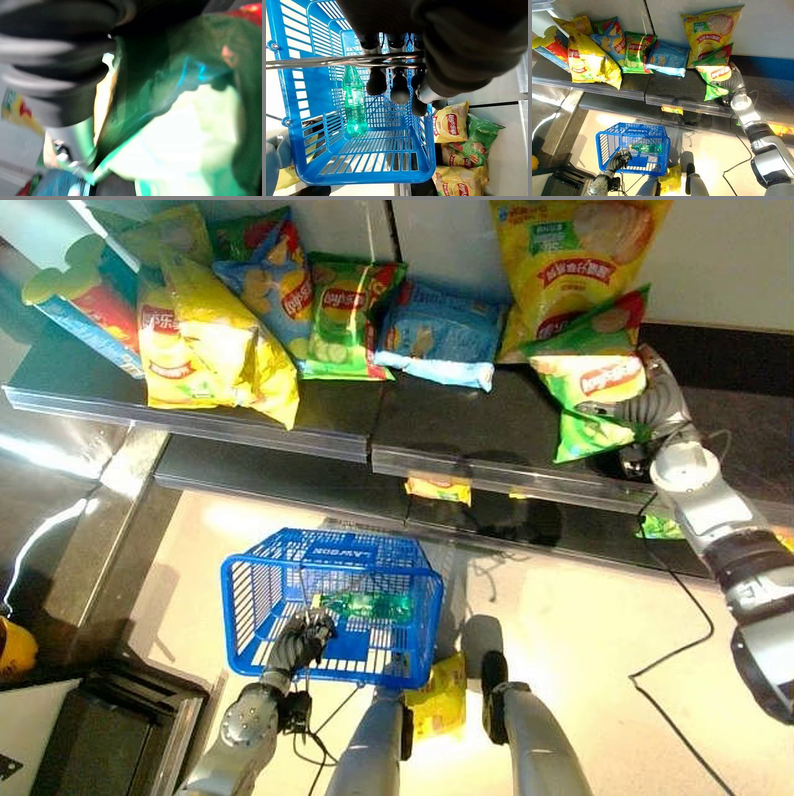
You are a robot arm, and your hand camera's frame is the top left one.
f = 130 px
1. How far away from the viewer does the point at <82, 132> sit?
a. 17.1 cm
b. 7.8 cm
b
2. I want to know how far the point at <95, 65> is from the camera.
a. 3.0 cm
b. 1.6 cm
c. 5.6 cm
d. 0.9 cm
c
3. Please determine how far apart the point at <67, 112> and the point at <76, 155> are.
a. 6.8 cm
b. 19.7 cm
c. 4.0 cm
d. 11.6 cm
c
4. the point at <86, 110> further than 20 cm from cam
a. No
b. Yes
a
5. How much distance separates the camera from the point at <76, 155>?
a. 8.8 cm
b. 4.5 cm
a
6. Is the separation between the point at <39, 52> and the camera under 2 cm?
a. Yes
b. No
b
